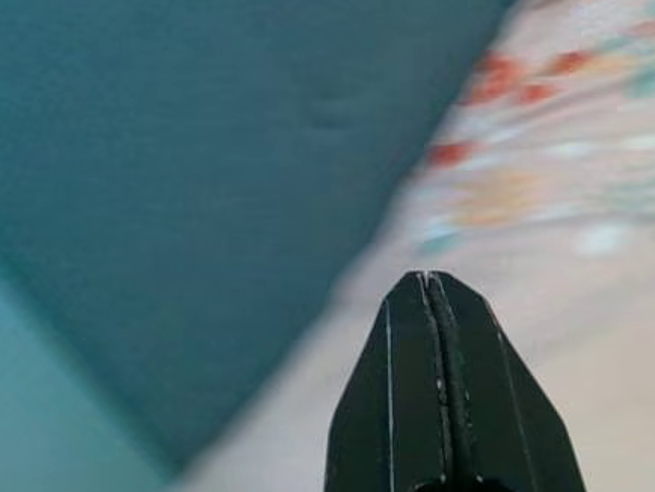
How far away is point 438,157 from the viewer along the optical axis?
0.481m

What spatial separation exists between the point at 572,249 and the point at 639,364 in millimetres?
85

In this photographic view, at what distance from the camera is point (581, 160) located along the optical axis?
38.2 cm

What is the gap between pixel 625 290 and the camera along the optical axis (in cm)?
29.4

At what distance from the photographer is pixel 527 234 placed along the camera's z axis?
359 mm

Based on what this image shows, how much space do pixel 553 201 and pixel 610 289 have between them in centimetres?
8.4

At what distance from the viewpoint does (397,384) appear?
0.078m

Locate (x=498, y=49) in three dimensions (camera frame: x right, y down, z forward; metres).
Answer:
(0.152, -0.175, 0.523)

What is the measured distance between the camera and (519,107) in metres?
0.462

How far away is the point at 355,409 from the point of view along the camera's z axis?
79 millimetres

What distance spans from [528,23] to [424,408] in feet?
1.739

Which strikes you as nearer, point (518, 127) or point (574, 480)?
point (574, 480)

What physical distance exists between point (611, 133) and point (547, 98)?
8.2 centimetres

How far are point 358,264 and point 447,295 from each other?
37.7 centimetres

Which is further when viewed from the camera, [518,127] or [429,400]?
[518,127]

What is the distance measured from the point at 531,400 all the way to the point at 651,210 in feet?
0.947

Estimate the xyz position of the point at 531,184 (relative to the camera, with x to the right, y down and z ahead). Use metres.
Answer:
(0.135, -0.040, 0.392)

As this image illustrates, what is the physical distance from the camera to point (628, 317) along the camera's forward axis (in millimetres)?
282

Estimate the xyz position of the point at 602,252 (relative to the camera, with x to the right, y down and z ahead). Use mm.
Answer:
(148, 4, 318)

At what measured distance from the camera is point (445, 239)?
405mm
